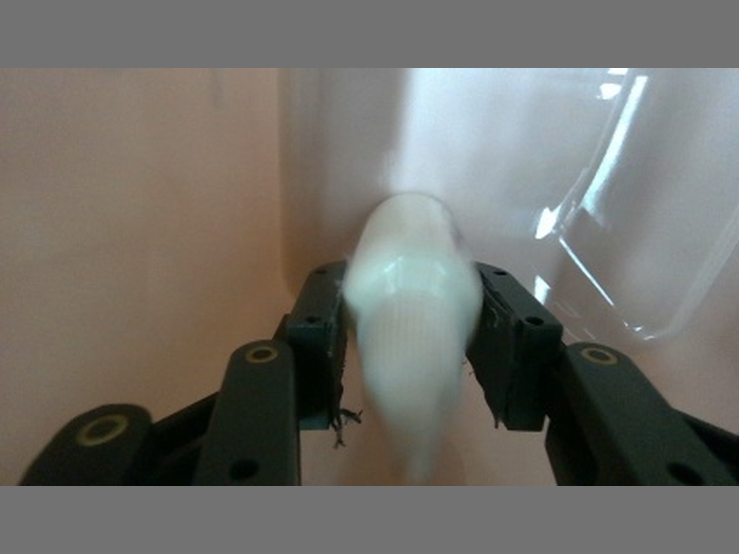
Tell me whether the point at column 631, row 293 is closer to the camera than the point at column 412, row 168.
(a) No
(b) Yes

a

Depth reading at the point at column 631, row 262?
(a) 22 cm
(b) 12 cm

b

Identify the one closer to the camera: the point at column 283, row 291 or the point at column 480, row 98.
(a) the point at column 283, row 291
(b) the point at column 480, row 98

b

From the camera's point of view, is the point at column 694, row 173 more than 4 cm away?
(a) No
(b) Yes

b

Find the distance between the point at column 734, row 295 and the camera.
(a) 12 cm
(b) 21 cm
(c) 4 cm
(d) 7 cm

a

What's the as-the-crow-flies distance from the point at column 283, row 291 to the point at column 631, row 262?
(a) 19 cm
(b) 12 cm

b

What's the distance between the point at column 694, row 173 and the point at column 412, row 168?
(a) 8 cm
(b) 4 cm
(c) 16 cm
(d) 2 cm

a

